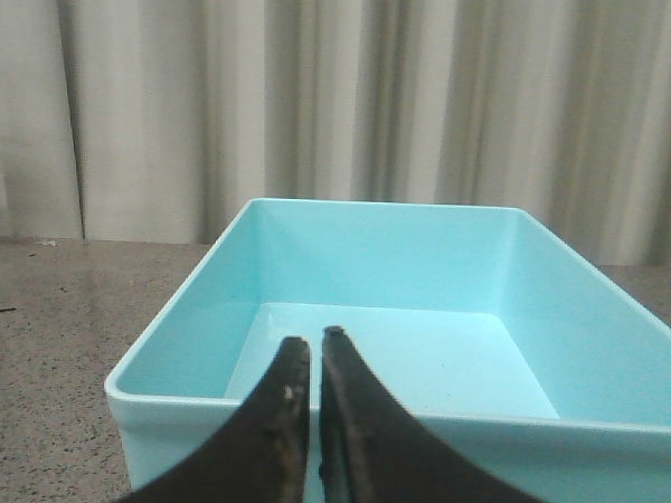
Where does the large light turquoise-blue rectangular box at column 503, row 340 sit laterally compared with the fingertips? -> 15.6 centimeters right
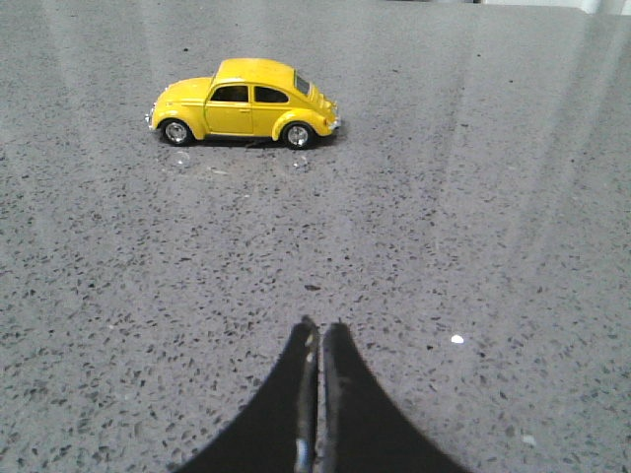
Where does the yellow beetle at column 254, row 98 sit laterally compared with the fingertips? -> 3.3 centimeters left
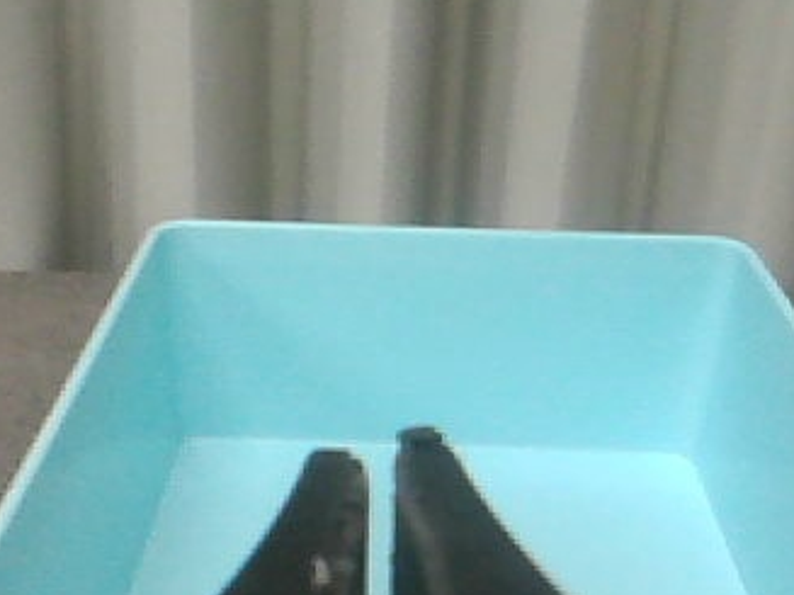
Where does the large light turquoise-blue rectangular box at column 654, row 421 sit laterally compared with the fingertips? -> 11.8 centimeters right
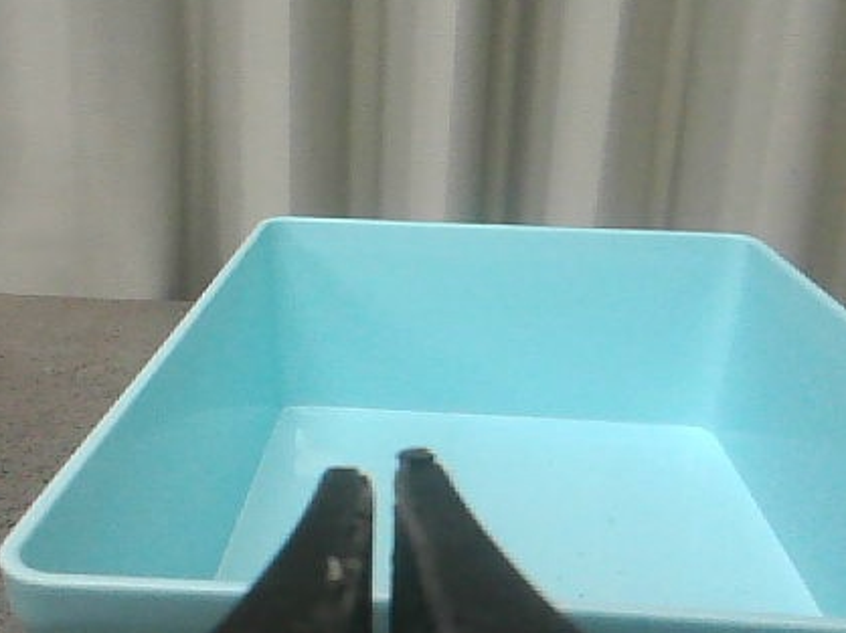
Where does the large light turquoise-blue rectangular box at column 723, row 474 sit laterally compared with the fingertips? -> 15.6 centimeters right
